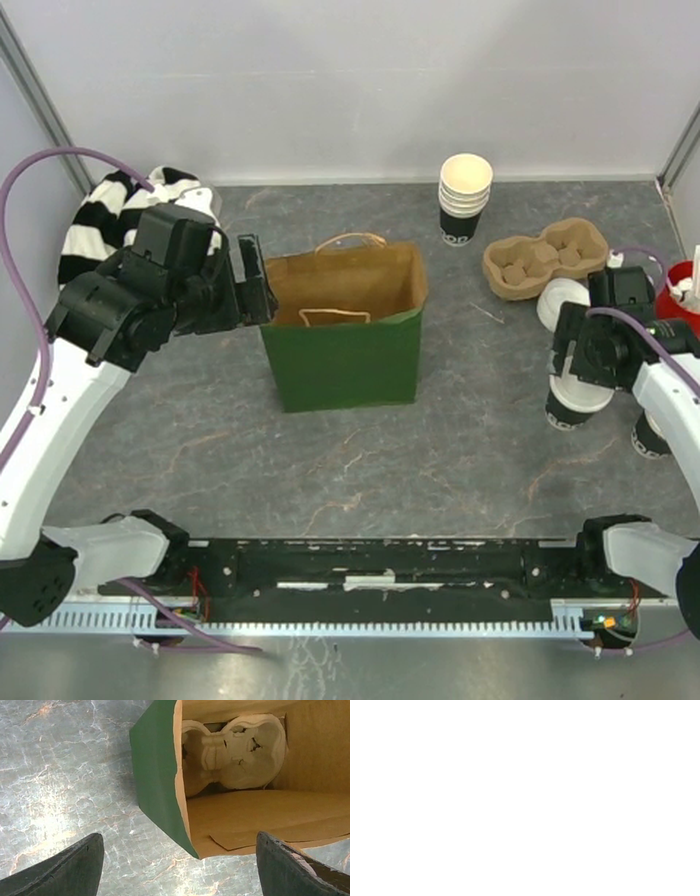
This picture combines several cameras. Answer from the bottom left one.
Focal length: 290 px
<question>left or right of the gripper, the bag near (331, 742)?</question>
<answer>right</answer>
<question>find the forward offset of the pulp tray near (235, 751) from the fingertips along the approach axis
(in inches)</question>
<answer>9.7</answer>
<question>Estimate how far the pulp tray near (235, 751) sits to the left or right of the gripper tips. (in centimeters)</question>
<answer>8.2 to the right</answer>
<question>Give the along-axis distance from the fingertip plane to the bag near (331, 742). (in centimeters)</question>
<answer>19.0</answer>
